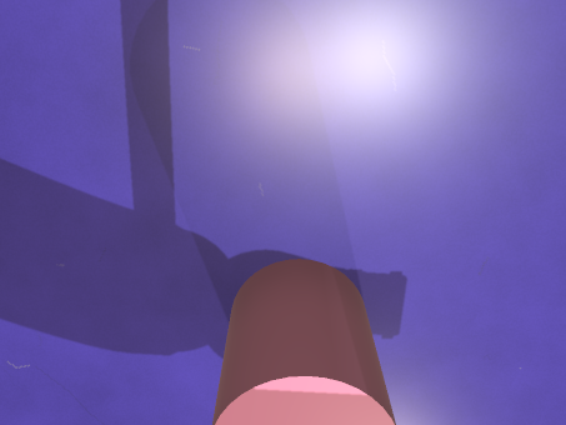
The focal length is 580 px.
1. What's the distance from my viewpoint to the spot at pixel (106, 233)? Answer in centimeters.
Roughly 22.6 cm from the viewpoint.
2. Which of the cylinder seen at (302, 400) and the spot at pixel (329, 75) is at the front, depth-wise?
the cylinder seen at (302, 400)
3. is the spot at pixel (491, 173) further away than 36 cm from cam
no
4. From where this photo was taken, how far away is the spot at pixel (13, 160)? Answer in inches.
Approximately 8.5 in.
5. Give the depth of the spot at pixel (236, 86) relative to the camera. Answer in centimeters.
Looks like 20.7 cm.
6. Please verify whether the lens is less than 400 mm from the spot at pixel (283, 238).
yes
